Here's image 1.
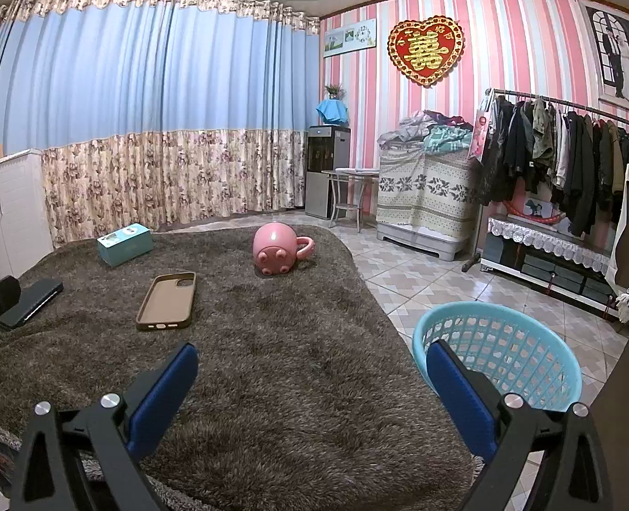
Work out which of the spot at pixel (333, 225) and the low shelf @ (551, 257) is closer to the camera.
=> The low shelf @ (551, 257), it seems.
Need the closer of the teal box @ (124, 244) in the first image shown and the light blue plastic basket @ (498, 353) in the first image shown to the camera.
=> The light blue plastic basket, it seems.
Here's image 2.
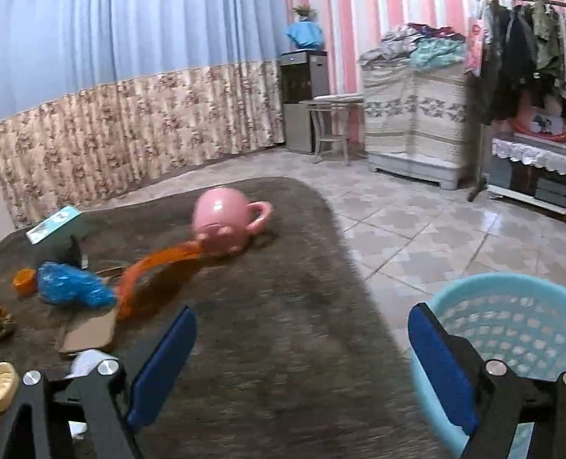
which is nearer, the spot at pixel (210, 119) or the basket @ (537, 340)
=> the basket @ (537, 340)
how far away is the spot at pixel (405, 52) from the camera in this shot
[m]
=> It's about 1.58 m away.
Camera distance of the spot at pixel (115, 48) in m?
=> Close to 1.81 m.
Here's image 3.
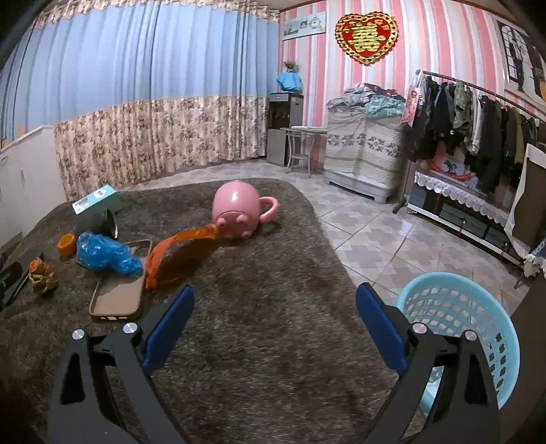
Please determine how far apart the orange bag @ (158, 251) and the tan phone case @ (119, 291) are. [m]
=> 0.08 m
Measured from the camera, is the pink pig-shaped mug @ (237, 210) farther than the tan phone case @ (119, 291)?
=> Yes
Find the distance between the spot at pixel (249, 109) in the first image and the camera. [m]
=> It's about 2.53 m away.
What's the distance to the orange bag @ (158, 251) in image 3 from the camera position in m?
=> The camera is 0.21 m from the orange bag @ (158, 251) in image 3.
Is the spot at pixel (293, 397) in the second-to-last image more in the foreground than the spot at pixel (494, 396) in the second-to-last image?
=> No
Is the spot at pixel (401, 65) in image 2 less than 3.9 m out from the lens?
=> Yes
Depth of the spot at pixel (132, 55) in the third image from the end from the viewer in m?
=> 1.57 m.
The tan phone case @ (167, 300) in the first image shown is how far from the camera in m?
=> Roughly 0.36 m from the viewpoint.
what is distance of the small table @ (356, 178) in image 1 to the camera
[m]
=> I'd say 2.70 m.
